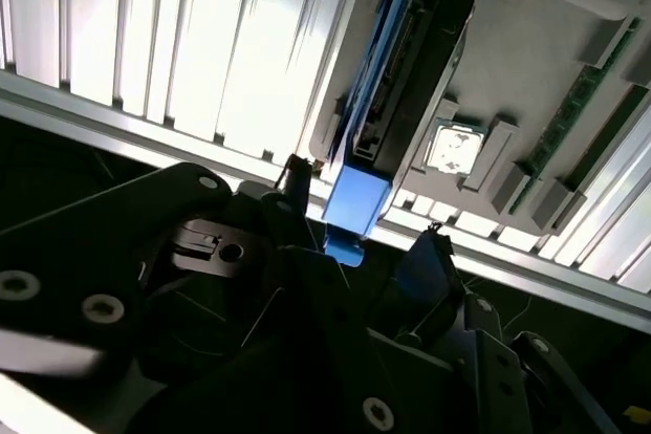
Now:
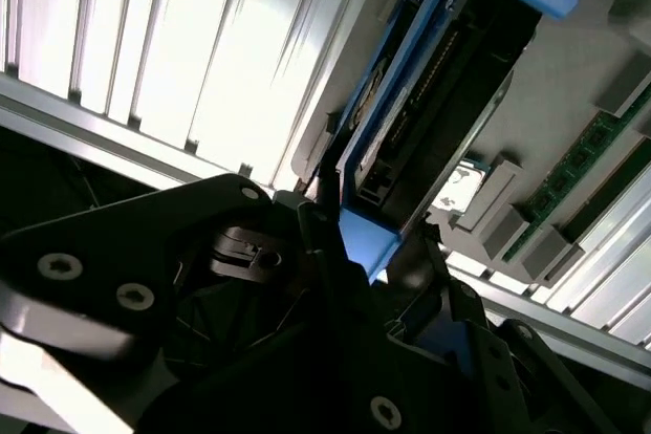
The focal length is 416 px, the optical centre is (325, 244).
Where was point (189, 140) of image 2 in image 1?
[216, 133]
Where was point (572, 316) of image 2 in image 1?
[581, 269]
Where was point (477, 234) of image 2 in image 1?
[483, 192]
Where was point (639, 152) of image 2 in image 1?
[630, 98]
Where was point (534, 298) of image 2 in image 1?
[542, 254]
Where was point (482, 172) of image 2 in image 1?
[481, 135]
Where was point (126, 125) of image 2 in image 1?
[162, 124]
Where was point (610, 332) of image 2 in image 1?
[619, 283]
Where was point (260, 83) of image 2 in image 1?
[274, 74]
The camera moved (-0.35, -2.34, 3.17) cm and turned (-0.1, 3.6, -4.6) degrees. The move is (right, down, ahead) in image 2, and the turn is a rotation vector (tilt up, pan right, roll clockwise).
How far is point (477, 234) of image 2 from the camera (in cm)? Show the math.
Same point in image 1: (483, 192)
Lens distortion: small
Without the rotation = (483, 192) rotated by (0.1, -3.6, 4.6) degrees = (457, 204)
Parallax in y = 204 - 234 = -30 px
Pixels from centre = 204 - 244 = -40 px
Depth = (focal length * move down - pixels from centre * move ahead) / parallax = (416 * (-2.34) - (-40) * 3.17) / (-30) = (-973.44 - (-126.8)) / (-30) = -846.64 / (-30) = 28.2 cm
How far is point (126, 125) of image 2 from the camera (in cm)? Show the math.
Same point in image 1: (162, 124)
Lens distortion: small
Without the rotation = (162, 124) rotated by (0.1, -3.6, 4.6) degrees = (142, 106)
Parallax in y = 106 - 125 = -19 px
Pixels from centre = 106 - 244 = -138 px
Depth = (focal length * move down - pixels from centre * move ahead) / parallax = (416 * (-2.34) - (-138) * 3.17) / (-19) = (-973.44 - (-437.46)) / (-19) = -535.98 / (-19) = 28.2 cm
